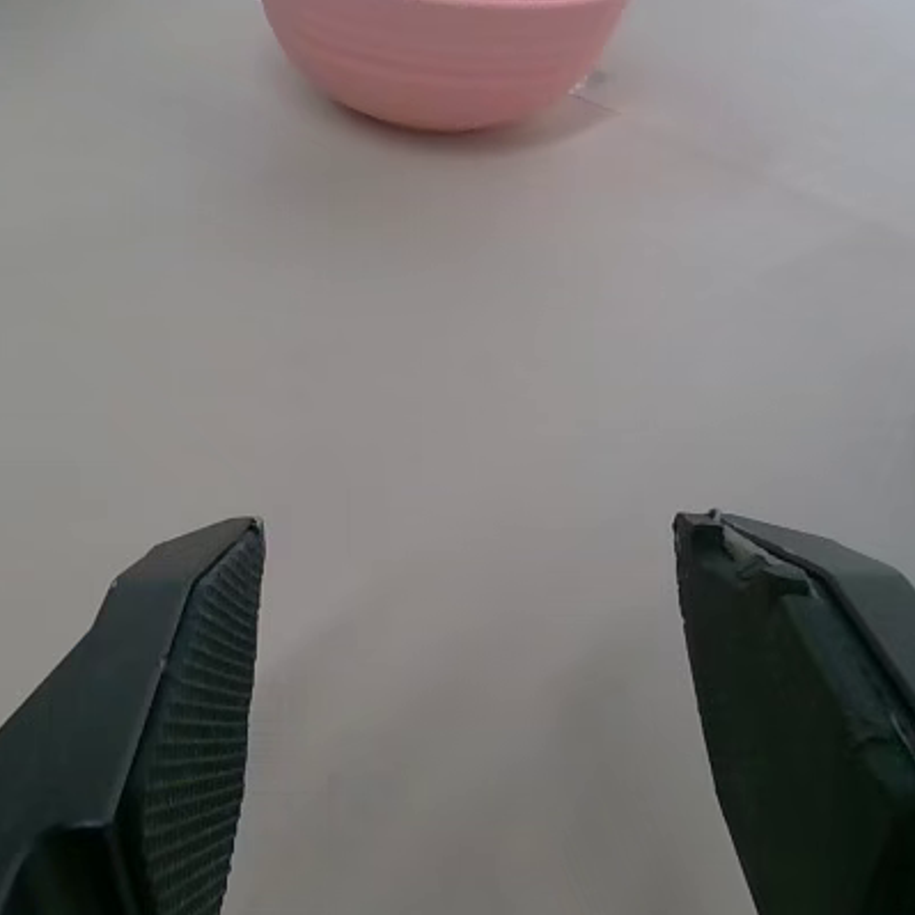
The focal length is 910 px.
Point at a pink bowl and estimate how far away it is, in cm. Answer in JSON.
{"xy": [413, 53], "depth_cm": 27.1}
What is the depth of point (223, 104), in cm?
32.0
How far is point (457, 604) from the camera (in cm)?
15.7
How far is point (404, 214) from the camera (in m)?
0.28
